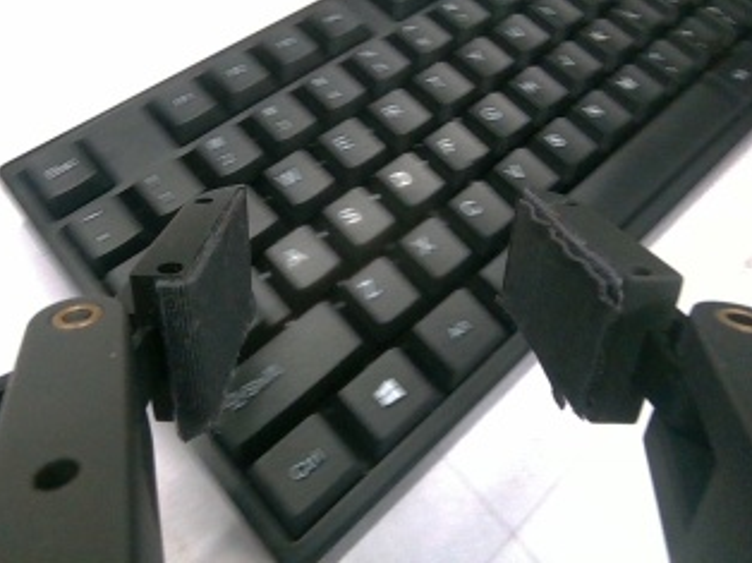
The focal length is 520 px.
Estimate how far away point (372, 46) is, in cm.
16.3
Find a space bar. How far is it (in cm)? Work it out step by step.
Pixel: (650, 161)
Opposite edges: (637, 132), (675, 175)
Size in the image = √((675 - 637)² + (175 - 132)²) = 57 px
Real size ≈ 1.7 cm
Depth = focal length · real size / size in the image = 520 · 1.7 / 57 = 15.5 cm
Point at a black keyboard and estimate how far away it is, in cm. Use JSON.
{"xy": [417, 101], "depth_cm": 16.0}
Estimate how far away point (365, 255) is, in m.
0.13
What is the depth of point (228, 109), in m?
0.15
